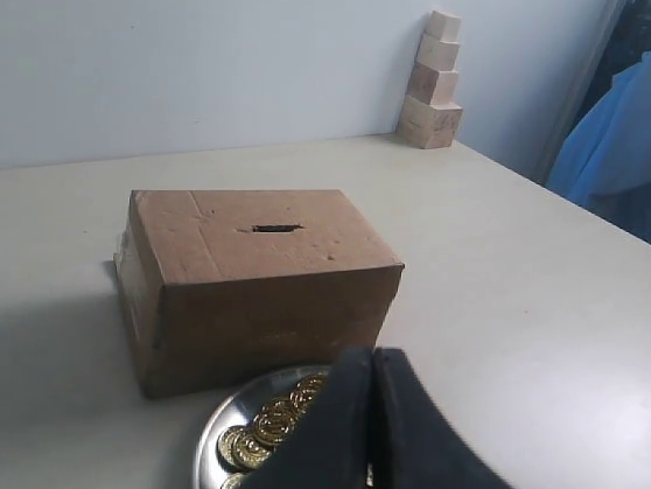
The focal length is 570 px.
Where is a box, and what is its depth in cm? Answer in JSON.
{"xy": [258, 280], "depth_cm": 40.7}
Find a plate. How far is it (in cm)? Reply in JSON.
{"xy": [212, 431], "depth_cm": 39.8}
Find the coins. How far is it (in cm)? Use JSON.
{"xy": [266, 426], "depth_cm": 41.4}
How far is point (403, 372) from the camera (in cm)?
10.3
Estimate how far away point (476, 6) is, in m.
1.065
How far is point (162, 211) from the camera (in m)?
0.450
